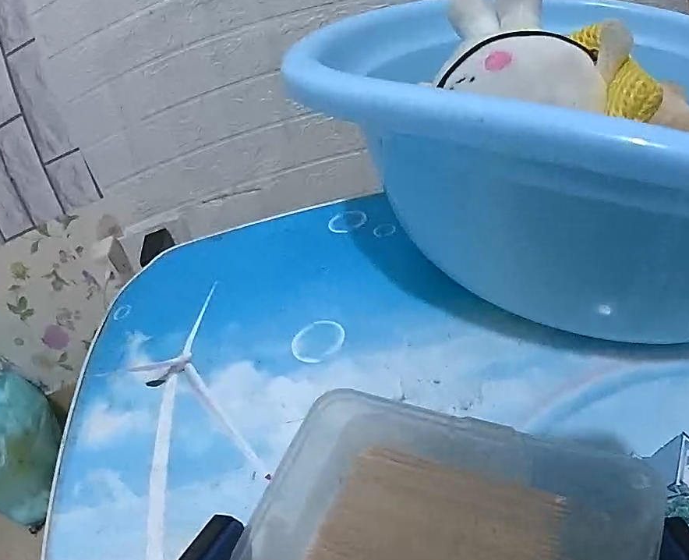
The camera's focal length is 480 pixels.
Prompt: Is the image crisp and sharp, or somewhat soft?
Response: The image is somewhat soft, with fine detail looking smeared.

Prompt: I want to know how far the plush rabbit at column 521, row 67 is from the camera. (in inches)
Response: 5.8

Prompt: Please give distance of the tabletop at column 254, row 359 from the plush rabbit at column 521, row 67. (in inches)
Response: 5.8

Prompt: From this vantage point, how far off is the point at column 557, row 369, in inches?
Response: 5.8

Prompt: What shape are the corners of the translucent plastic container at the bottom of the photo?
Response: The container's corners are rounded.

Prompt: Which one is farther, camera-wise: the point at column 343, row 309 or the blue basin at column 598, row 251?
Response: point at column 343, row 309

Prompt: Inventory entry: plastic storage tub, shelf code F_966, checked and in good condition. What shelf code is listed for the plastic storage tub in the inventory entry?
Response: The listed shelf code is F_966.

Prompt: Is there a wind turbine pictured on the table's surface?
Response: Yes, a white wind turbine is pictured on the table's surface.

